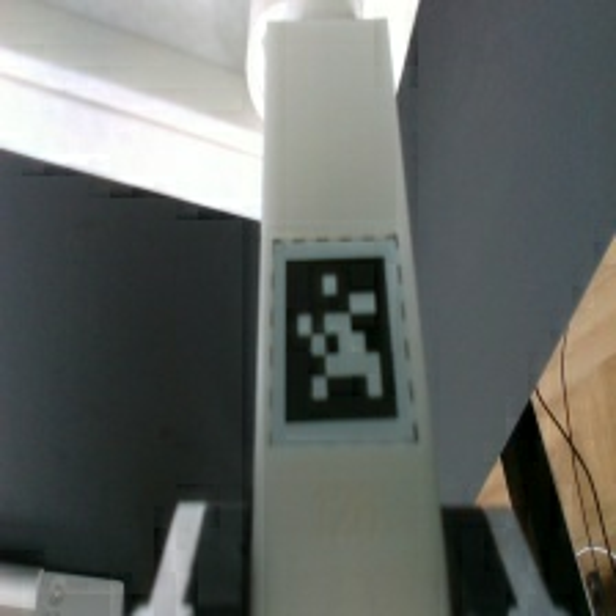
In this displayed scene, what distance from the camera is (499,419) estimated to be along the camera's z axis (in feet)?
1.109

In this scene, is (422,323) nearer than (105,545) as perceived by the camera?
Yes

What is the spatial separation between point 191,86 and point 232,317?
11.1 centimetres

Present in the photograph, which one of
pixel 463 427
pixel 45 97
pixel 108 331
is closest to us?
pixel 45 97

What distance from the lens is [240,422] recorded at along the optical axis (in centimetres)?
32.5

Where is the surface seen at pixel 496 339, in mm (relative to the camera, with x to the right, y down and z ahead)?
(127, 14, 300)

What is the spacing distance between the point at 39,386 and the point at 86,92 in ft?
0.558

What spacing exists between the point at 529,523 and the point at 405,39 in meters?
0.944

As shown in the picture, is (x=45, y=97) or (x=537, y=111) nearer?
(x=45, y=97)

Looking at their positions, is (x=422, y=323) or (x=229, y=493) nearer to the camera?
(x=422, y=323)

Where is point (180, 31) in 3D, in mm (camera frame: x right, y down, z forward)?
(-60, -69, 197)

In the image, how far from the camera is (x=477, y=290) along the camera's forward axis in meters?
0.280

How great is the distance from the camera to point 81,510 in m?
0.363

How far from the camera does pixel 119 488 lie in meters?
0.353

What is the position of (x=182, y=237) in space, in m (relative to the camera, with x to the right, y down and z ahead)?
(-0.075, -0.021, 0.251)

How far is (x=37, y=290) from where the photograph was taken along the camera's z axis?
262 mm

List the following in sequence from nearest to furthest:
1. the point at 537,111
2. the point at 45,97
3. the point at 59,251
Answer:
the point at 45,97 → the point at 537,111 → the point at 59,251

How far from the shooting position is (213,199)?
0.202 meters

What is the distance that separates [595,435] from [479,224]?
1.840 m

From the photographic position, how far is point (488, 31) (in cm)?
20.9

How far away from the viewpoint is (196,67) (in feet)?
0.622

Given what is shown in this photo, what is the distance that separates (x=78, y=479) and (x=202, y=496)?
9.6 centimetres

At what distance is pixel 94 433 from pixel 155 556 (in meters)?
0.112
